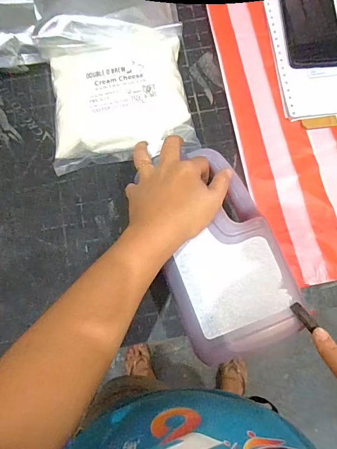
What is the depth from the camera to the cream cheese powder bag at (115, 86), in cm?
46.1
